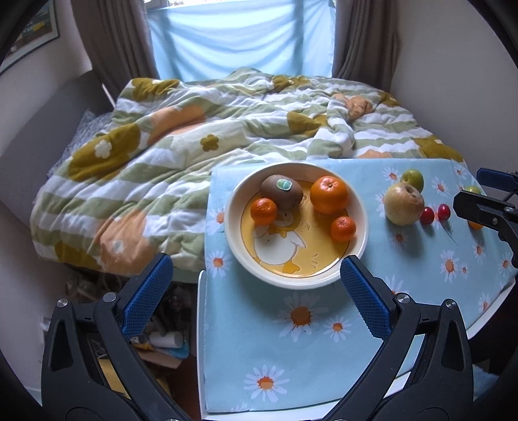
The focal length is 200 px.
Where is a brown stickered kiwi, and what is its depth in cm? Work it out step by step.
Pixel: (281, 189)
Opposite edges: (266, 178), (299, 203)
Size in pixels = √((299 - 266)² + (203 - 178)²) = 41 px
Real size ≈ 6.1 cm
Depth = focal length · real size / size in pixels = 200 · 6.1 / 41 = 29.8 cm
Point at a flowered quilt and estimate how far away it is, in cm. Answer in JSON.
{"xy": [128, 198], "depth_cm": 57.2}
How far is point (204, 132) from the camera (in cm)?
67.7
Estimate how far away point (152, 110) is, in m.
0.756
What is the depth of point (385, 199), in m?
0.272
